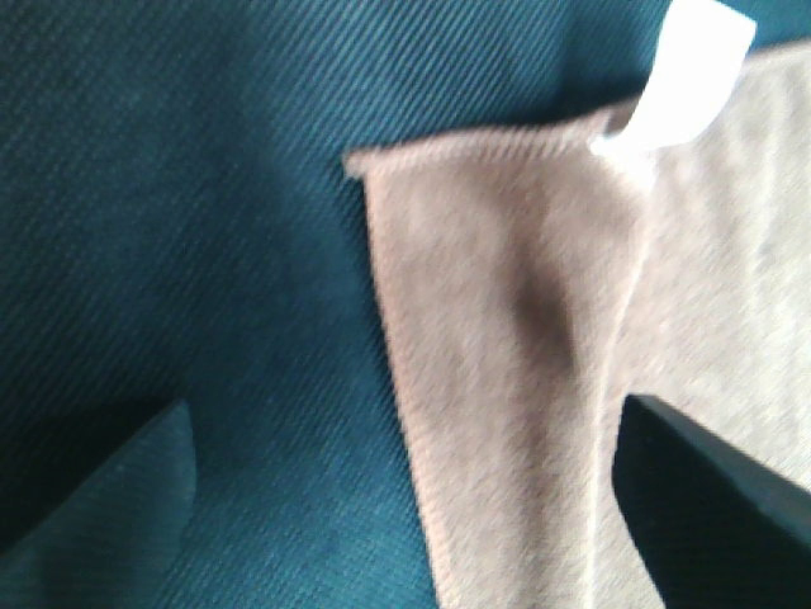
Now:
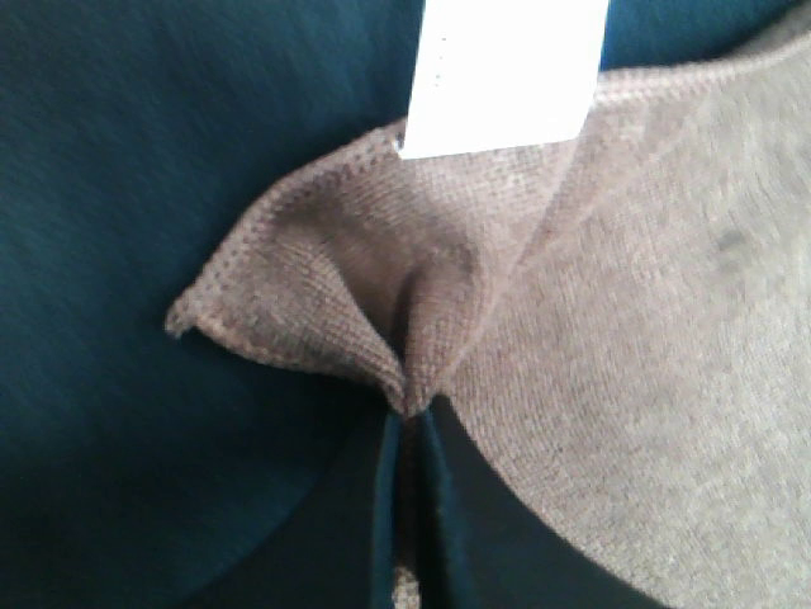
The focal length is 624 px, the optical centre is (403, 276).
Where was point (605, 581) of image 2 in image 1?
on the gripper
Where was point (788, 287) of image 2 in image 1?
[788, 286]
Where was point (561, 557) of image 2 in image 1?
on the gripper
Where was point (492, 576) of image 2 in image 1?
on the gripper
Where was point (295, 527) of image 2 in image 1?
on the gripper
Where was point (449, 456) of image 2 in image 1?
on the gripper
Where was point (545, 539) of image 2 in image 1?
on the gripper
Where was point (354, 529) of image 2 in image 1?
on the gripper
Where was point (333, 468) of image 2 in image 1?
on the gripper
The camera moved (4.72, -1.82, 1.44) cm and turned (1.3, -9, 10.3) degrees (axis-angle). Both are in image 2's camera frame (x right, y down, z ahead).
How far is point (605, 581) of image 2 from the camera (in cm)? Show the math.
Match in image 1: it moves with the camera, so can't triangulate
Depth ≈ 6.3 cm
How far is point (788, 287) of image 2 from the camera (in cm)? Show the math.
Match in image 1: (788, 286)
Lens distortion: small
Without the rotation = (788, 286) rotated by (-1.3, 9, -10.3) degrees = (935, 215)
Shift in x = 935 - 788 = 147 px
Pixels from centre = 935 - 403 = 532 px
Depth = (focal length · move right - pixels from centre · move ahead) / shift = (624 · 4.72 - 532 · 1.44) / 147 = (2945.28 - 766.08) / 147 = 2179.2 / 147 = 14.8 cm
